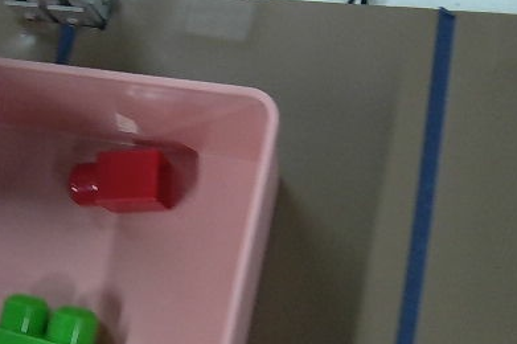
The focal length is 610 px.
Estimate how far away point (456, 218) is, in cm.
34.2
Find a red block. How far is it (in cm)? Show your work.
Location: (130, 179)
Edge pixels: (68, 186), (172, 175)
Apparent size = √((172 − 68)² + (186 − 175)²) = 105 px
Actual size ≈ 6.3 cm
Depth = focal length × actual size / apparent size = 610 × 6.3 / 105 = 36.6 cm
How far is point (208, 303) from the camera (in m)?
0.363
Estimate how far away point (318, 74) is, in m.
0.374
